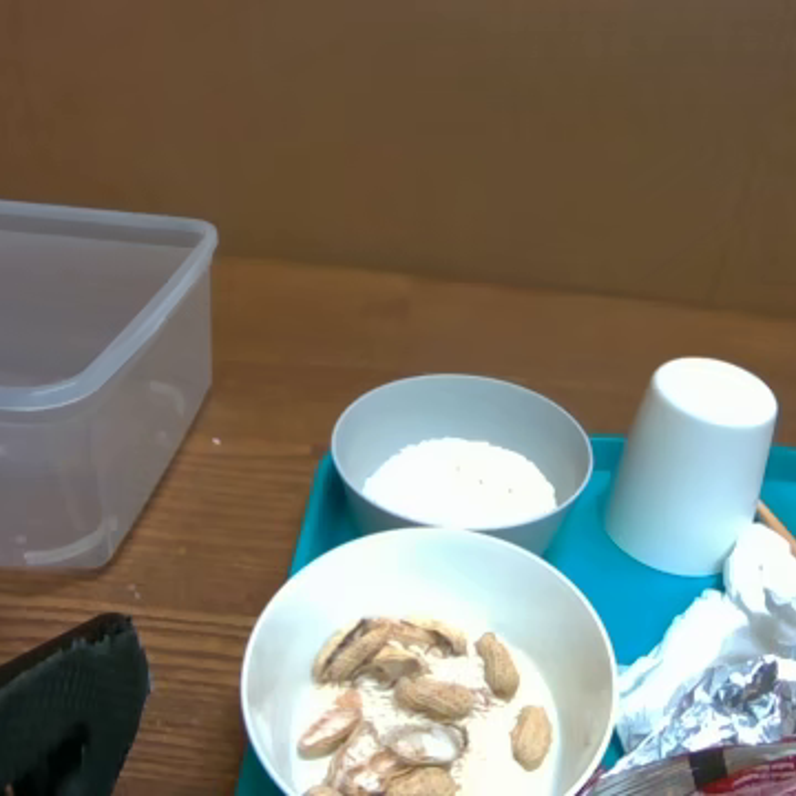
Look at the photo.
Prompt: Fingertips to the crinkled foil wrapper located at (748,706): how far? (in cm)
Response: 19.3 centimetres

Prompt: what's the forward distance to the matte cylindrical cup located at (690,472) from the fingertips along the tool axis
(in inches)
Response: 7.8 inches

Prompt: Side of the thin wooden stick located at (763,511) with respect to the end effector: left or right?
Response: right

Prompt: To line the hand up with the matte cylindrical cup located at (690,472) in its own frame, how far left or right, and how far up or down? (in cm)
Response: 8.9 centimetres right; 9.5 centimetres down

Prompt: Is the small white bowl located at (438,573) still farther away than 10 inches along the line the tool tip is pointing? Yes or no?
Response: no

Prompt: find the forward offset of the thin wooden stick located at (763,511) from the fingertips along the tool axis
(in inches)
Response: 9.0 inches

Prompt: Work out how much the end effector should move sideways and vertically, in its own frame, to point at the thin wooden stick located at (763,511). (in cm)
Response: 13.8 centimetres right; 13.7 centimetres down

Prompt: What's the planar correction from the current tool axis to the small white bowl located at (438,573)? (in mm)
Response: 19 millimetres left; 113 millimetres down

